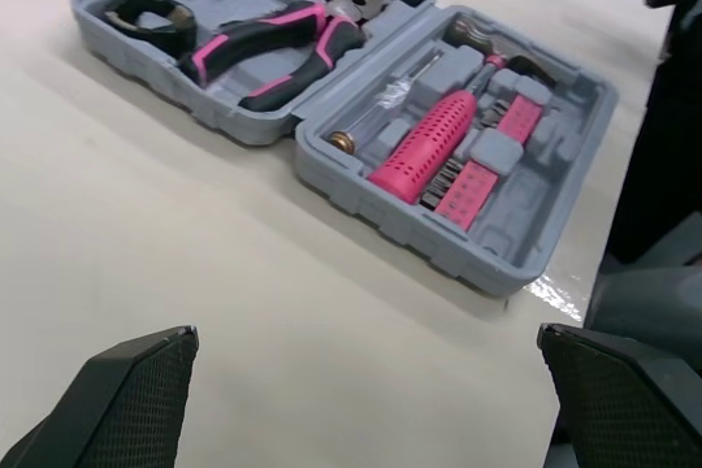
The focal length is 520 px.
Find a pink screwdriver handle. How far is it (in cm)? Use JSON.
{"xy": [430, 143], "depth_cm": 23.7}
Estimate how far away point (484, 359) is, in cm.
20.1
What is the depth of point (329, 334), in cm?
19.3
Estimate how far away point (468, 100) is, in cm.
26.8
